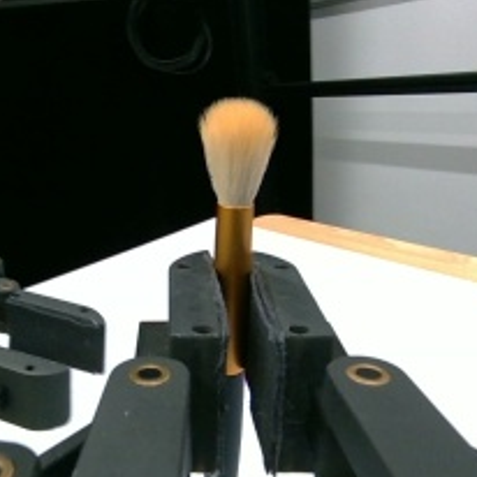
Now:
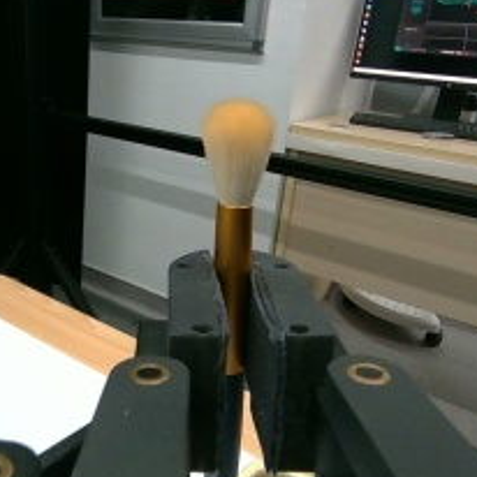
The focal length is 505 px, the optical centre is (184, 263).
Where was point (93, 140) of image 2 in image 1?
[313, 112]
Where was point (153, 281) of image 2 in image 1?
hidden
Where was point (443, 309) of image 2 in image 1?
out of view
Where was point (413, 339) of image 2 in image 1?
out of view
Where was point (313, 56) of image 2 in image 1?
out of view
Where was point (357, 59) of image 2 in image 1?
out of view
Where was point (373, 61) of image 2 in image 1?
out of view
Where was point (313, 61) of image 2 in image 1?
out of view
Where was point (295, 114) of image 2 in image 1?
out of view
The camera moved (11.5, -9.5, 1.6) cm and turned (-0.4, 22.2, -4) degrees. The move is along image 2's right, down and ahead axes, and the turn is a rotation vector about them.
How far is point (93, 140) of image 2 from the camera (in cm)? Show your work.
Same point in image 1: (313, 112)
Lens distortion: small
Corrected for the turn = (313, 112) rotated by (0.4, -22.2, 4) degrees = (125, 114)
Shift in x = 125 - 93 = 32 px
Pixels from centre = 125 - 184 = -59 px
Depth = (focal length · move right - pixels from centre · move ahead) / shift = (505 · 11.5 - (-59) · 1.6) / 32 = (5807.5 - (-94.4)) / 32 = 5901.9 / 32 = 184.4 cm
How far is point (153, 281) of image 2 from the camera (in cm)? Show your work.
Same point in image 1: hidden, so can't triangulate
Depth by eye ≈ 182.2 cm
